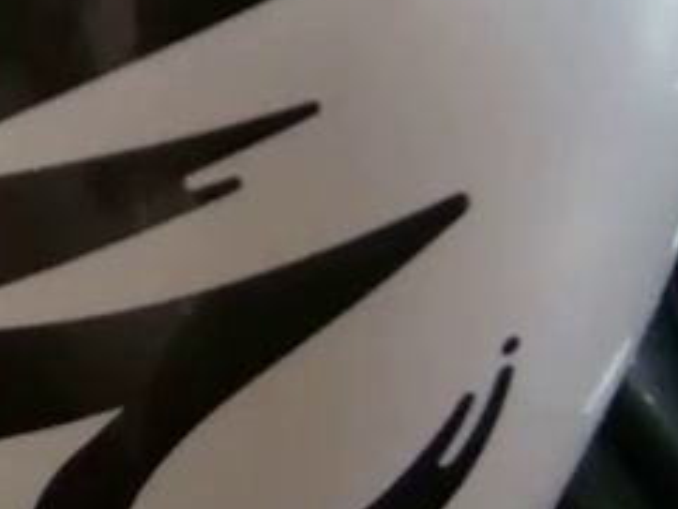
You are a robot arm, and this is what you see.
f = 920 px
The estimated depth of pixel 94,178 from the camera is 55 mm.
The distance between the camera and pixel 544,395 comes out to 71 mm.
The image puts pixel 648,265 at a depth of 72 mm.
The distance from the camera to pixel 555,108 is 60 mm.
The depth of pixel 167,29 is 53 mm.
The range from the camera to pixel 57,23 is 52 mm.
